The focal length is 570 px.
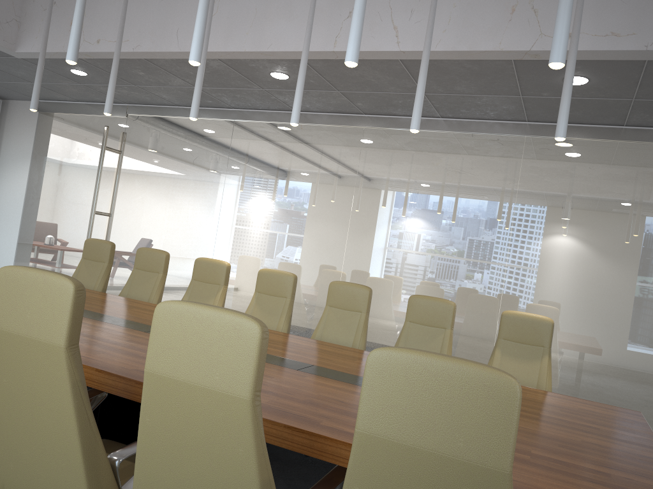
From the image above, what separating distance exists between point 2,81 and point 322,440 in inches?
344

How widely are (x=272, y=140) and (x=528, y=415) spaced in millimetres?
5550

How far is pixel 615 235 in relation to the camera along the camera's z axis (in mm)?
6103

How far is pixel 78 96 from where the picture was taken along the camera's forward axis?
891 centimetres

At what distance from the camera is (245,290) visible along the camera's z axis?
7855 mm

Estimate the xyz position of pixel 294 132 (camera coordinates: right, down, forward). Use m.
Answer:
(-0.43, -1.53, 7.74)

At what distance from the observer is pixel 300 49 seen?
5321mm

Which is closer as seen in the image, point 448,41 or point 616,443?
point 616,443

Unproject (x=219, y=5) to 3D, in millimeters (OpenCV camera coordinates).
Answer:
(-1089, -2426, 5729)

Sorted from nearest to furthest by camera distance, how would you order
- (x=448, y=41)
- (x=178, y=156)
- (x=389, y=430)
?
1. (x=389, y=430)
2. (x=448, y=41)
3. (x=178, y=156)

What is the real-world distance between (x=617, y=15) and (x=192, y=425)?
4257 mm

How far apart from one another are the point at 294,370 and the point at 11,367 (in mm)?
1657

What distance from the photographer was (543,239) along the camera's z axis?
6385 millimetres

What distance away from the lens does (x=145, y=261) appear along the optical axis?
6327 mm

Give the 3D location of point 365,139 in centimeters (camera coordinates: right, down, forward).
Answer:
(51, -136, 732)

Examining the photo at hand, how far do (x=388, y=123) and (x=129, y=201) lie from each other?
4.25 metres

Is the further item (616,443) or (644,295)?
(644,295)

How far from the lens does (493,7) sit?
4.64 meters

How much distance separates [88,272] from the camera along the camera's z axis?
6598mm

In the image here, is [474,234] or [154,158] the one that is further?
[154,158]

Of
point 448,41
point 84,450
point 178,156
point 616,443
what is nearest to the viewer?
point 84,450

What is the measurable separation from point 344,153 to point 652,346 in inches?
165

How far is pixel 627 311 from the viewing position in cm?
600
